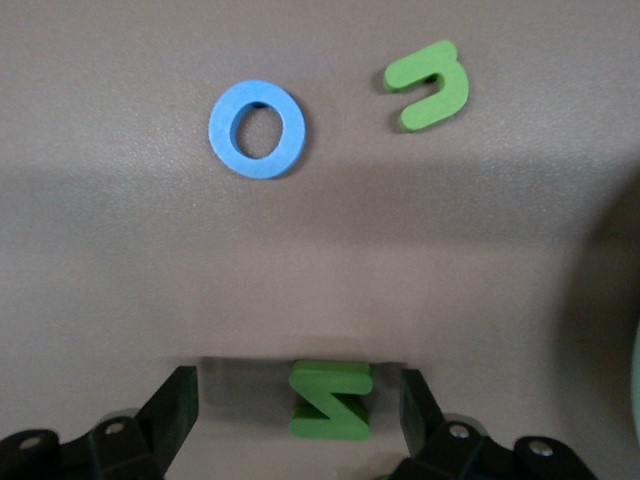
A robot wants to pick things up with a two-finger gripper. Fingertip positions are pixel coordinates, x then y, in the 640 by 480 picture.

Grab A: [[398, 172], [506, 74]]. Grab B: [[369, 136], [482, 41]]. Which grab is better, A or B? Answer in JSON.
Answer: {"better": "B", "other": "slips"}

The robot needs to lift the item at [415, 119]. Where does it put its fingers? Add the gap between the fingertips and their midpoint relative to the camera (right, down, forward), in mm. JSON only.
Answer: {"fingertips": [[360, 120], [491, 57]], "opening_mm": 47, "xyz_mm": [34, -52, 130]}

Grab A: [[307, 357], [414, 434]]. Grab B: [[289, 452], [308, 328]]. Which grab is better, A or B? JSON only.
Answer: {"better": "B", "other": "finger_hits_object"}

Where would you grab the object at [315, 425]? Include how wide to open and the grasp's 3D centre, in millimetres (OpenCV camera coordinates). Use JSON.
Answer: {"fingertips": [[262, 391], [397, 400]], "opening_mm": 53, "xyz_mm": [2, 60, 152]}

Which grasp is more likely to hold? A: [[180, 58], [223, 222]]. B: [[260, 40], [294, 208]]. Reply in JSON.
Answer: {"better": "B", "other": "slips"}

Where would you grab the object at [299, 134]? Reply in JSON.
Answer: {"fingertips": [[227, 200], [294, 57]]}

